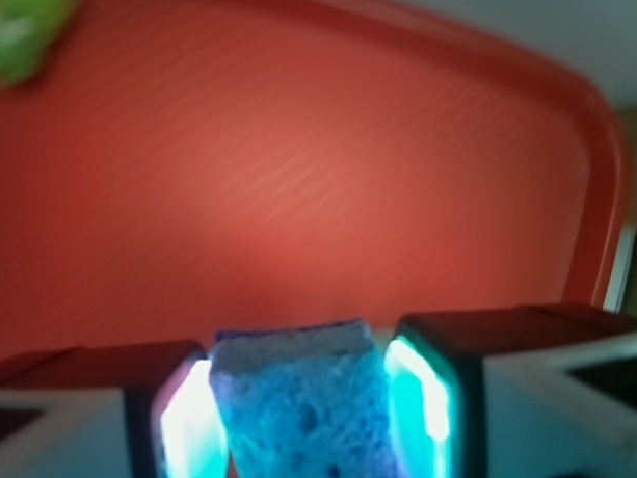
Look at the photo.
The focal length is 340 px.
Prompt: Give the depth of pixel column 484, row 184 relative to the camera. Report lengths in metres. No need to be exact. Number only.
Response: 0.18

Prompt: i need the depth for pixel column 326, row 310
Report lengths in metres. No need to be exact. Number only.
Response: 0.17

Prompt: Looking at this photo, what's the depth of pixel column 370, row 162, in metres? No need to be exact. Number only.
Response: 0.17

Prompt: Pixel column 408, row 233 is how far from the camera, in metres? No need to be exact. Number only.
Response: 0.18

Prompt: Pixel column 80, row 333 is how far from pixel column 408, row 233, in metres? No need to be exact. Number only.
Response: 0.17

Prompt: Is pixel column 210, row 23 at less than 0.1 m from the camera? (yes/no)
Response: No

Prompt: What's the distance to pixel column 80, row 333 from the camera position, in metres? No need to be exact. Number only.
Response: 0.15

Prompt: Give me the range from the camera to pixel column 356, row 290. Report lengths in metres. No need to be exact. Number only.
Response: 0.17

